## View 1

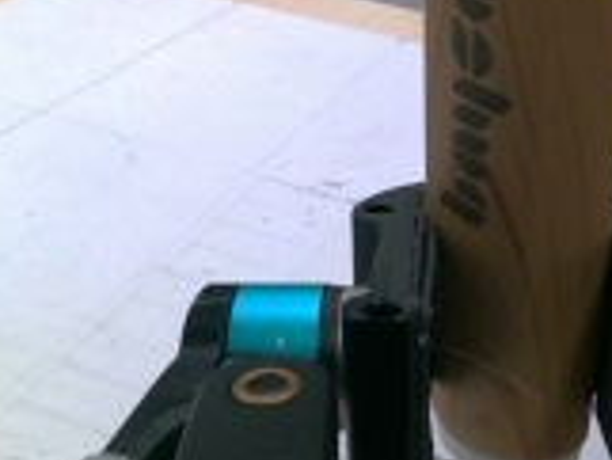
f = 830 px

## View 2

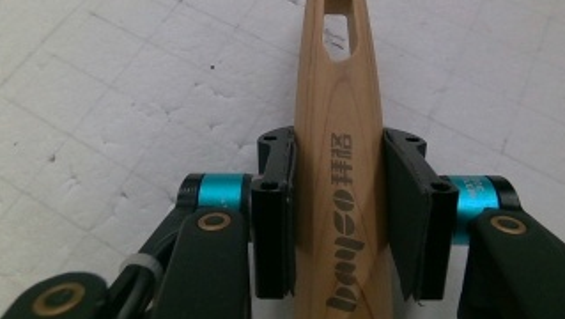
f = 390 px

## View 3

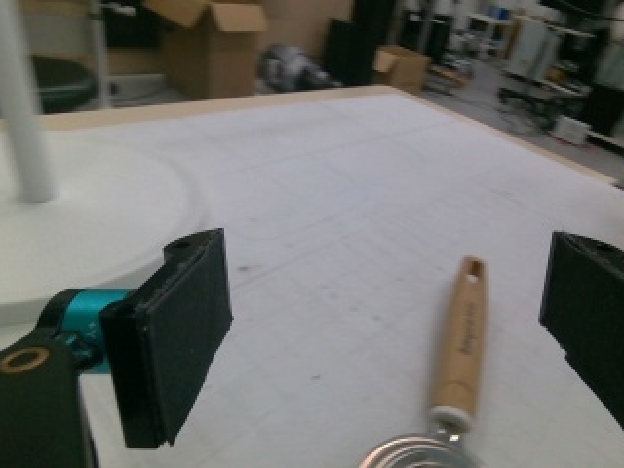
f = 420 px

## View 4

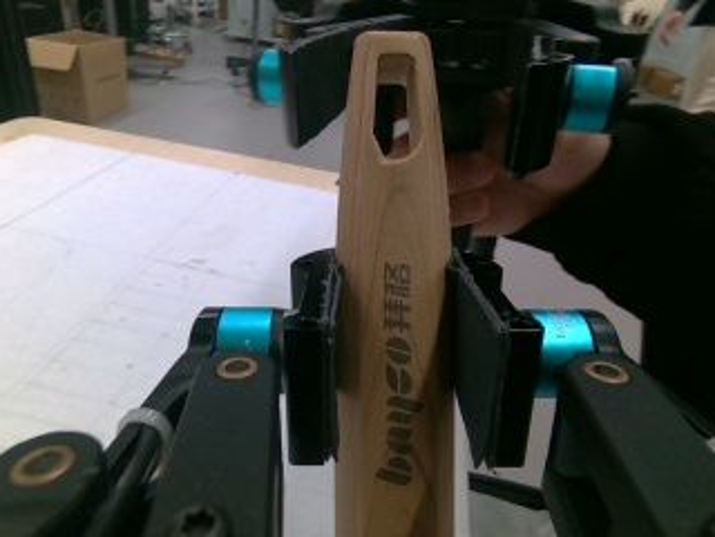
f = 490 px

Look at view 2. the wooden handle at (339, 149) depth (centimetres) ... 8
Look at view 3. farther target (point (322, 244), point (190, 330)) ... point (322, 244)
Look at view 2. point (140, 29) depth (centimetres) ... 13
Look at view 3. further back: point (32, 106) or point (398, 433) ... point (32, 106)
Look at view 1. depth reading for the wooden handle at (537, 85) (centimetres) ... 8
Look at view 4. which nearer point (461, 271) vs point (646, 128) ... point (461, 271)
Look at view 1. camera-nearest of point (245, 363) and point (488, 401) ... point (245, 363)
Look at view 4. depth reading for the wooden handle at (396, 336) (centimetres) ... 8
